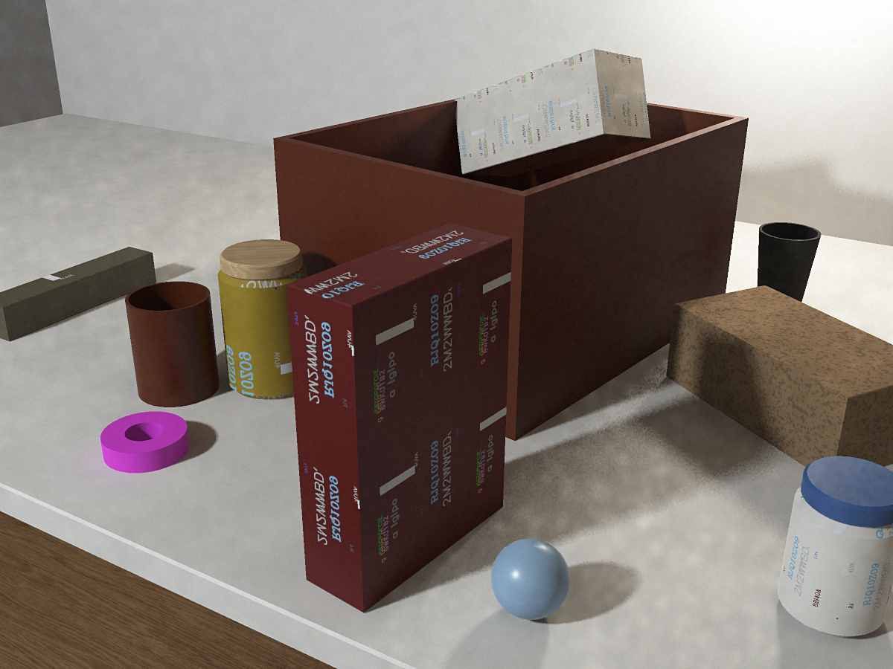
Does the gap between the lens and the cup seen at (786, 256) exceed 2 metres? (yes/no) Answer: no
Tell me the distance between the box seen at (554, 114) and the cup seen at (786, 256). Report lengths in metres. Use a full sentence. Answer: The 3D distance between the box seen at (554, 114) and the cup seen at (786, 256) comes to 0.300 metres.
I want to know how far the ball seen at (530, 579) is from the camera. Report lengths in metres. Use a full sentence. Answer: The ball seen at (530, 579) has a depth from the camera of 0.609 metres.
How much distance separates the camera from the box seen at (554, 114) in metres? Use a full sentence. Answer: Judging by eye, the box seen at (554, 114) is 1.009 metres from the camera.
How far from the camera would you say pixel (203, 324) is in metres? Use a full sentence. Answer: Measured from the camera, pixel (203, 324) is 0.888 metres away.
Okay, pixel (415, 485) versus pixel (725, 267): which one's closer to the camera? Use a full sentence. Answer: Depth-wise, of pixel (415, 485) and pixel (725, 267), the nearer is pixel (415, 485).
What is the distance between pixel (172, 303) and the ball seen at (530, 579), measured point to point in metres? Use a full sentence. Answer: Pixel (172, 303) and the ball seen at (530, 579) are 0.489 metres apart.
